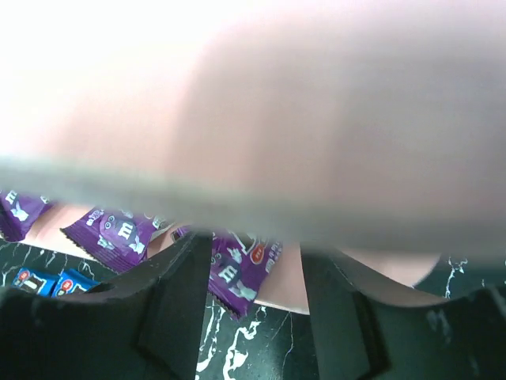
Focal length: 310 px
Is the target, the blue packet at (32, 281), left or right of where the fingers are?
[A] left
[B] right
[A]
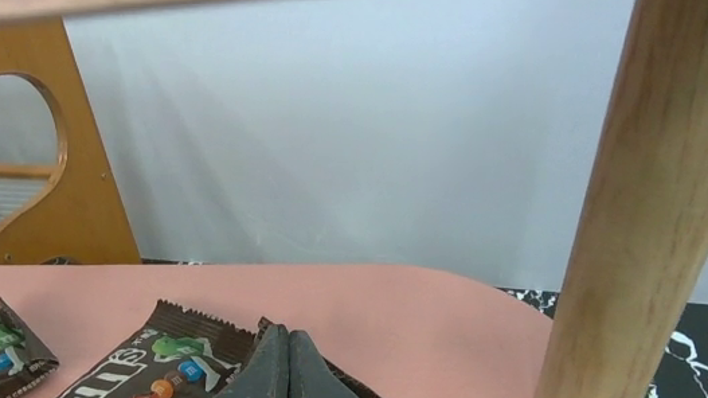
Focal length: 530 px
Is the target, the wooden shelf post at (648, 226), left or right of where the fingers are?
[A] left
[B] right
[B]
